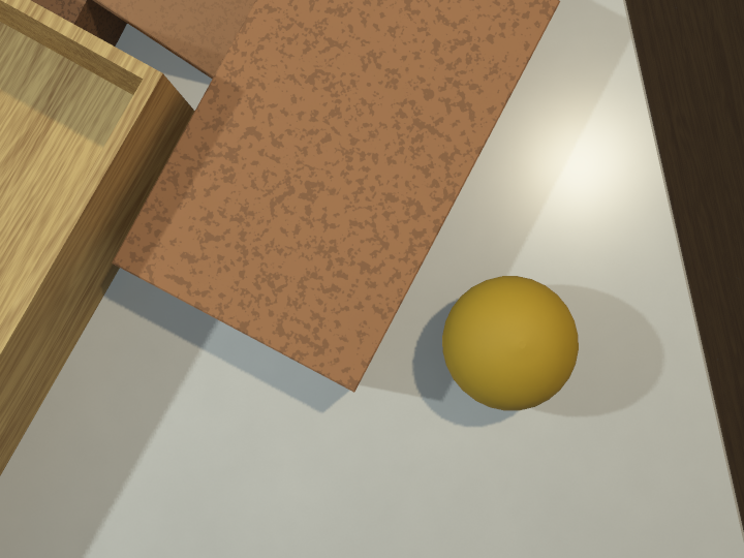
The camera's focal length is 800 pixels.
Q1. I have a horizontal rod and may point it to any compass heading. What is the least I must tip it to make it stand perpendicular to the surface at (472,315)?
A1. 41°

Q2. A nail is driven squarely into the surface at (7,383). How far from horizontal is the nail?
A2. 0°

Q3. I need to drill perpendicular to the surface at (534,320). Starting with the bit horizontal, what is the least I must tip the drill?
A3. 67°

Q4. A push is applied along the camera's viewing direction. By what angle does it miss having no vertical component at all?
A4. 87°

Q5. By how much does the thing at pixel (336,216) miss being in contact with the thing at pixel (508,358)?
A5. 24 millimeters

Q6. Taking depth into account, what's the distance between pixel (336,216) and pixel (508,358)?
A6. 106 millimeters

